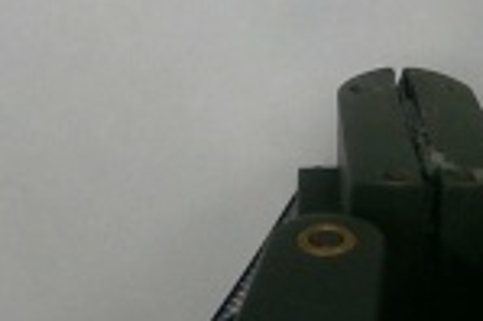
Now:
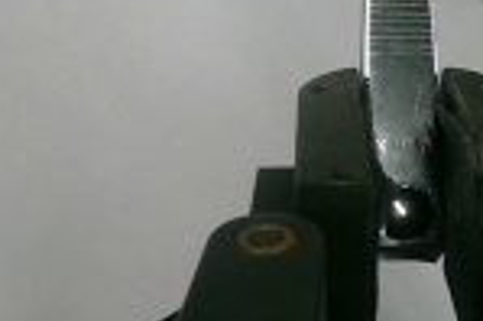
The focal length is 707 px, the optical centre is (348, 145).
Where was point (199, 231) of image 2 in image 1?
out of view
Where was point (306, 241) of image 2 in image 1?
on the gripper
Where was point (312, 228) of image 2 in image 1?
on the gripper
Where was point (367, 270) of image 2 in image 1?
on the gripper
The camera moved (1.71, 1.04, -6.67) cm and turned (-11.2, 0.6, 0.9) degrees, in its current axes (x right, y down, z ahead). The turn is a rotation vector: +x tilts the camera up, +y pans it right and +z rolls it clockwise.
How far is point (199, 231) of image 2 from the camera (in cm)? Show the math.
Match in image 1: out of view, so can't triangulate
Estimated depth ≈ 16.7 cm
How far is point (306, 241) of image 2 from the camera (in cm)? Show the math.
Match in image 1: it moves with the camera, so can't triangulate
Estimated depth ≈ 7.3 cm
